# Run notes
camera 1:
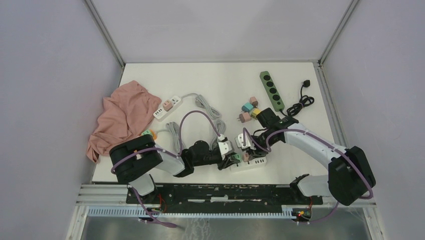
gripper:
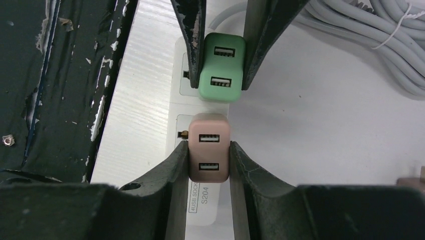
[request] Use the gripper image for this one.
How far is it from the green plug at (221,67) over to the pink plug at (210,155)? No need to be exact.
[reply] around 0.05m
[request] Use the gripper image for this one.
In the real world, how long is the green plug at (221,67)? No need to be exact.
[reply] around 0.04m
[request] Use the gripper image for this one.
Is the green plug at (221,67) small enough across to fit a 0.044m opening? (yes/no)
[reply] yes
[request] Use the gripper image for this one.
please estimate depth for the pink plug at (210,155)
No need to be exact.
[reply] around 0.13m
